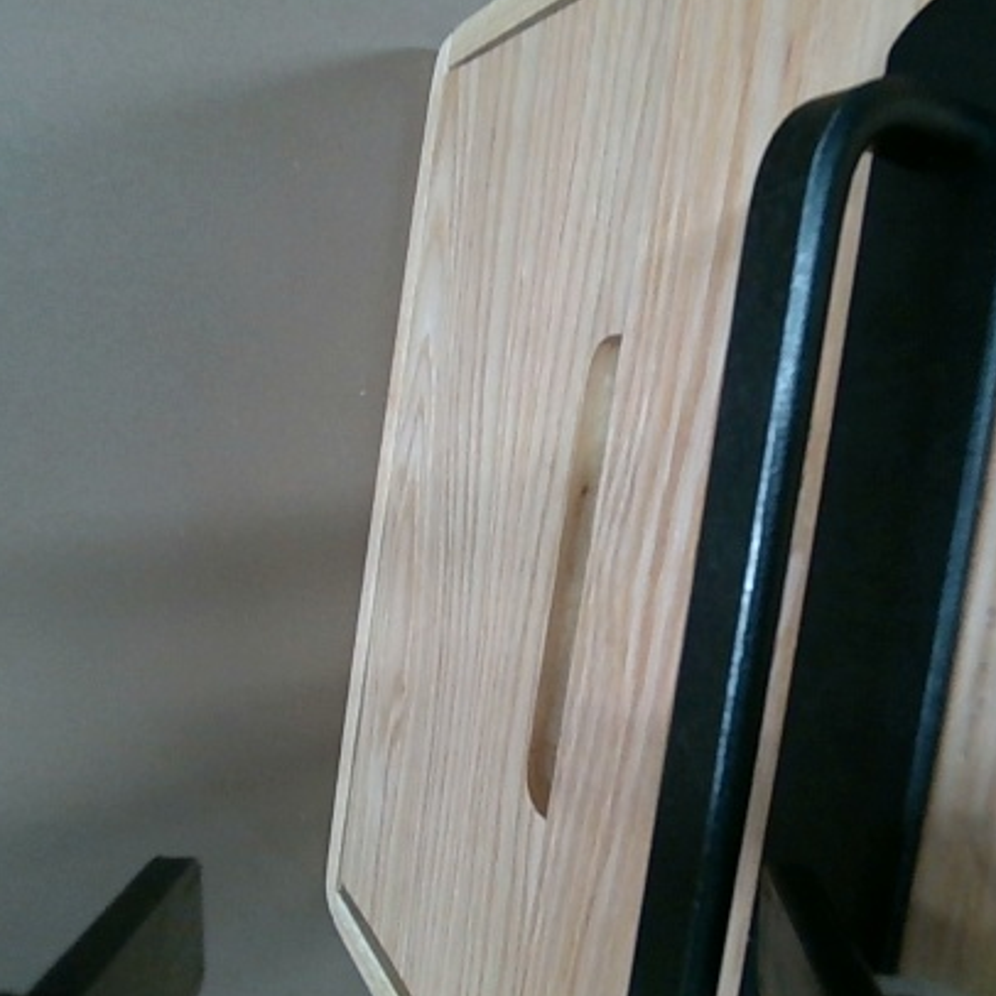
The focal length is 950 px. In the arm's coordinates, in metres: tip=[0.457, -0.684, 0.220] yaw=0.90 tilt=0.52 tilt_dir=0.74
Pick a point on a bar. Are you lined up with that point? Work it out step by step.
Bar: at (732, 634)
Going straight down, the gripper lands at: (219, 550)
Offset right in the image ≈ 0.023 m
Offset up in the image ≈ 0.044 m (as if seen from straight overhead; perspective puts the point's pixel below the landing spot)
Image right, in the arm's axes = (cos(yaw), sin(yaw)) = (cos(0.90), sin(0.90)) = (0.622, 0.783)
Image up, in the arm's axes = (-sin(yaw), cos(yaw)) = (-0.783, 0.622)
Move = offset right × image right + offset up × image up = 0.023 × (0.622, 0.783) + 0.044 × (-0.783, 0.622) = (-0.020, 0.045) m
Goal = tip + move = (0.457, -0.684) + (-0.020, 0.045) = (0.437, -0.639) m
Distance to move = √((-0.020)² + 0.045²) = 0.049 m
Lined up (within 0.02 m)? 0.049 ≥ 0.02, so no
